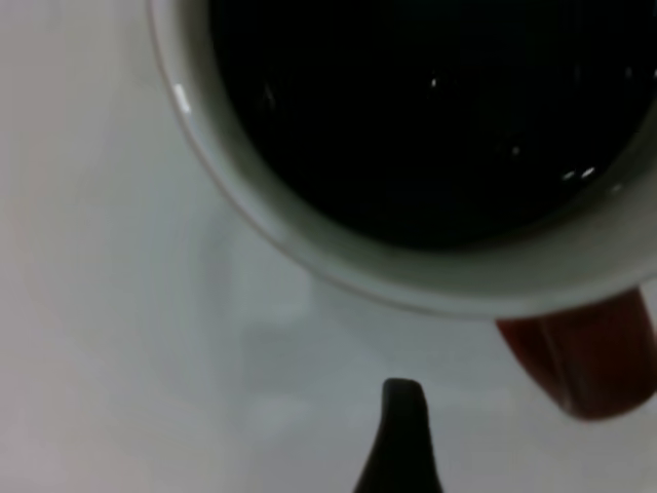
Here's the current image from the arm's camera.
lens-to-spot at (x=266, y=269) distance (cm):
19.0
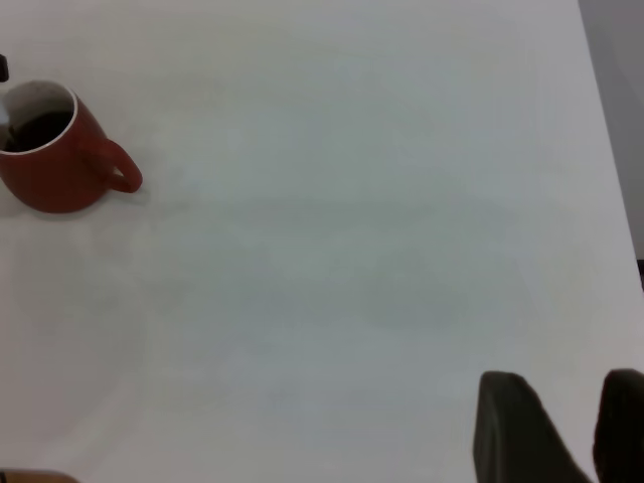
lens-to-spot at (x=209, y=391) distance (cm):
48.4
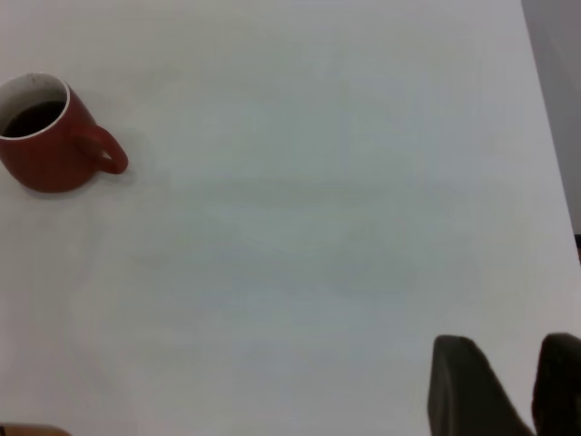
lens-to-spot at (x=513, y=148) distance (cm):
59.2
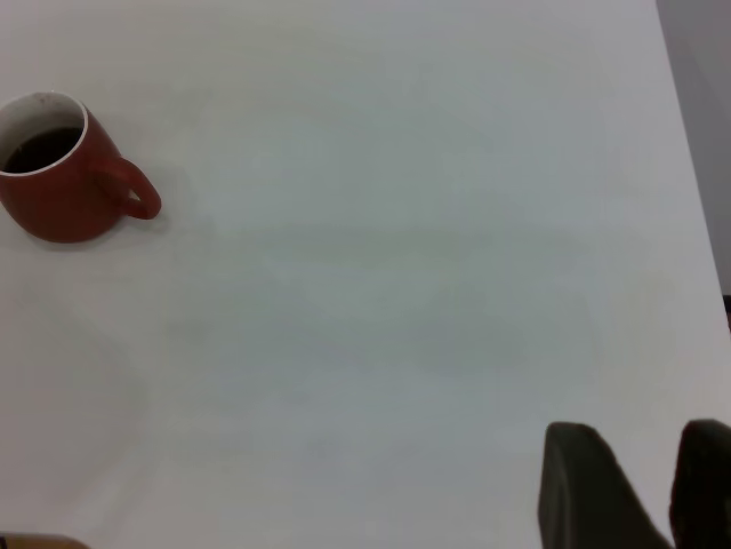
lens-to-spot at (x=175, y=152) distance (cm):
60.9
